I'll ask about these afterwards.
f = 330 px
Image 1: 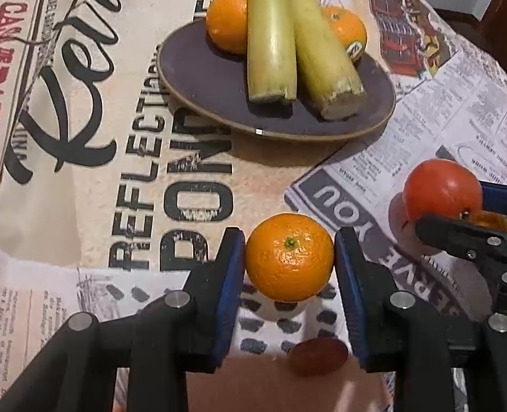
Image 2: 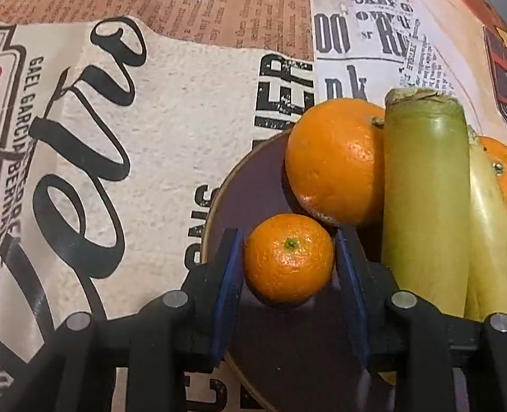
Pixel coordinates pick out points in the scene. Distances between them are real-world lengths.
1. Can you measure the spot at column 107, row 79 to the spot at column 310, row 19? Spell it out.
one hundred eighty-six millimetres
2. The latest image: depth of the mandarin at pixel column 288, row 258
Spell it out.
one hundred twelve millimetres
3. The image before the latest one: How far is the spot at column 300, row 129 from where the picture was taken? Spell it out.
two hundred twelve millimetres
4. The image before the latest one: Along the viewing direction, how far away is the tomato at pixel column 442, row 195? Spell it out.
one hundred fifty-four millimetres
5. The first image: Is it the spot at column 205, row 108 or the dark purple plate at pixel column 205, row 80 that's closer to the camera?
the spot at column 205, row 108
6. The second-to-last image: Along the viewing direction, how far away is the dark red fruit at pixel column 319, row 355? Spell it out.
one hundred forty-three millimetres
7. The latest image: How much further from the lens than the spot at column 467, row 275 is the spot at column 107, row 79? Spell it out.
eighty-one millimetres
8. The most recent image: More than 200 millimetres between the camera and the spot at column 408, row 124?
no
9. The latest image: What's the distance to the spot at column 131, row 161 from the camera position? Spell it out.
one hundred seventy-eight millimetres
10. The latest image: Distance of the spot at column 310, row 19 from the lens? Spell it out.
two hundred sixty millimetres
